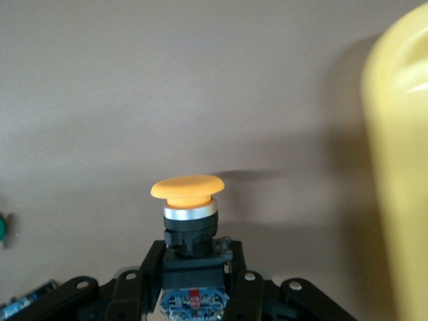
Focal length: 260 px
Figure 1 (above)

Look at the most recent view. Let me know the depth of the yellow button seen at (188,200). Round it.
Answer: 13 cm
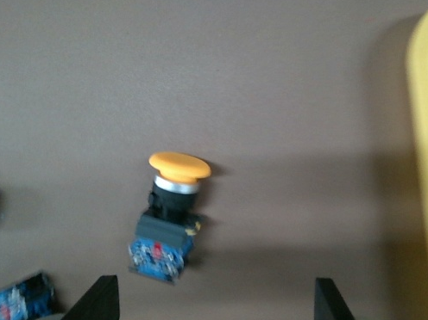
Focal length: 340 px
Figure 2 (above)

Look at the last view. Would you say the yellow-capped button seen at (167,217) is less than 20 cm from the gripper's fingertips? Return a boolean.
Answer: true
